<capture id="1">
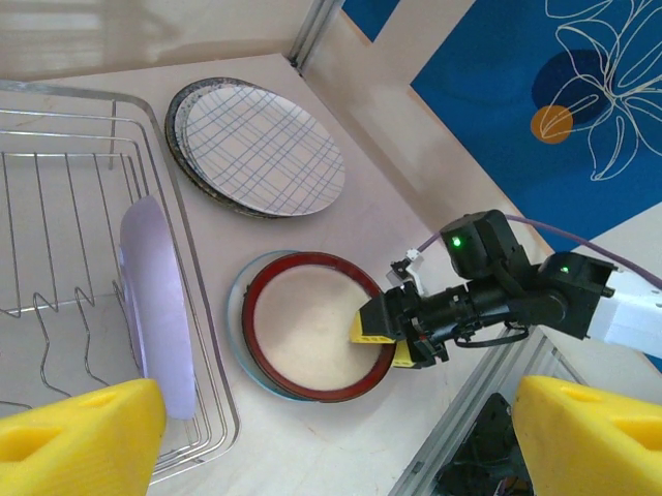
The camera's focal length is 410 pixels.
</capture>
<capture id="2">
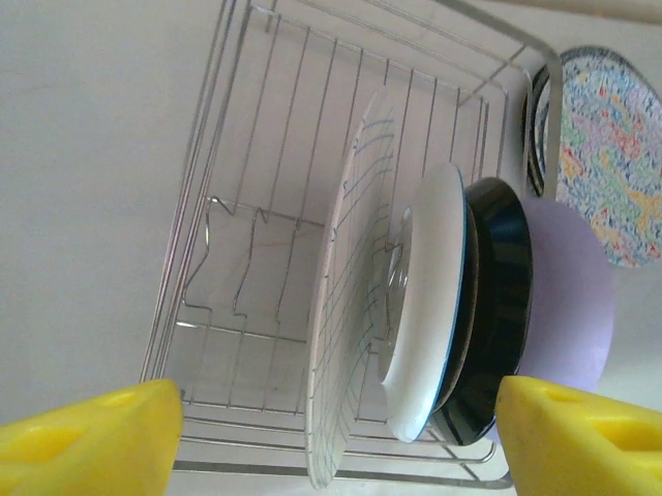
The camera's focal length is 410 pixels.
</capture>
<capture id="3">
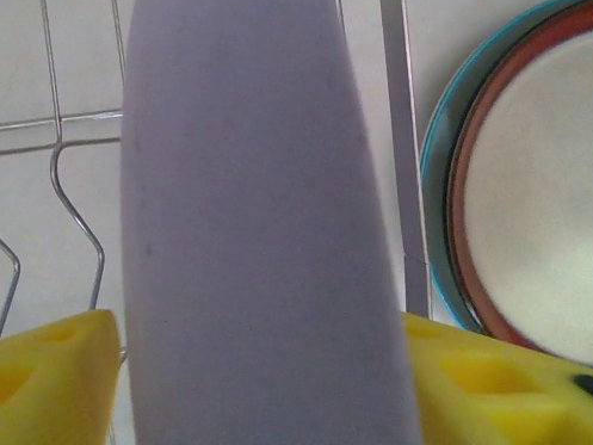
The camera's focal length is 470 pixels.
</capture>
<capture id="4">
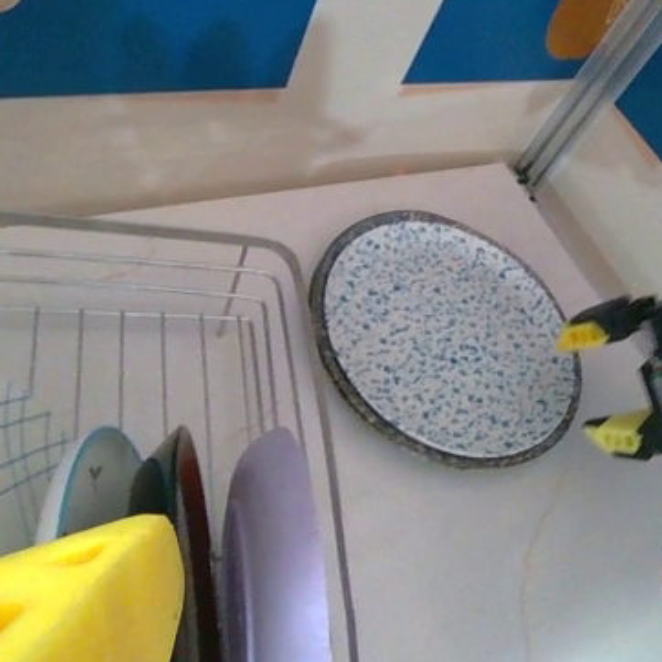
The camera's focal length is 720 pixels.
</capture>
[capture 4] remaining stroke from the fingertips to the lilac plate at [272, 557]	17.0 cm
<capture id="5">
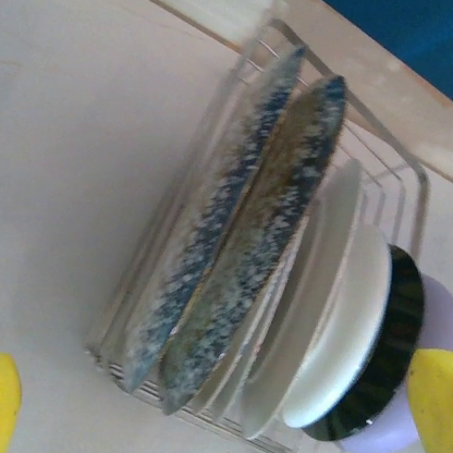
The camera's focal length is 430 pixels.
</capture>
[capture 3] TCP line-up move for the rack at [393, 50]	right by 8.1 cm; up by 1.8 cm
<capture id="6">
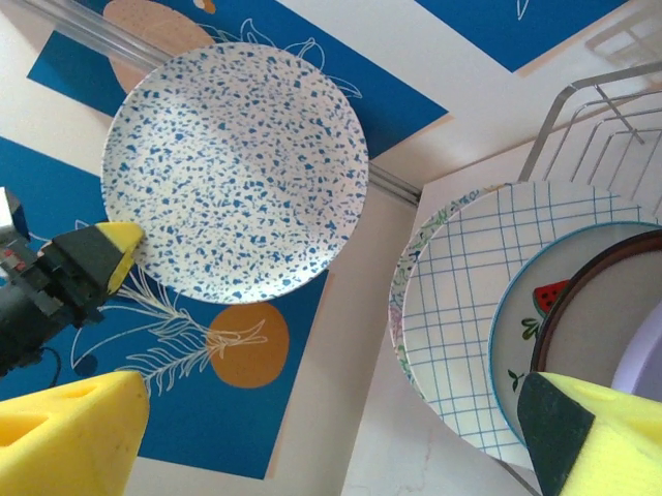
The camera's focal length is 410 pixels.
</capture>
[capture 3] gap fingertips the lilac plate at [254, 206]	4.7 cm
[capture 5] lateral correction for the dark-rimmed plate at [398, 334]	right
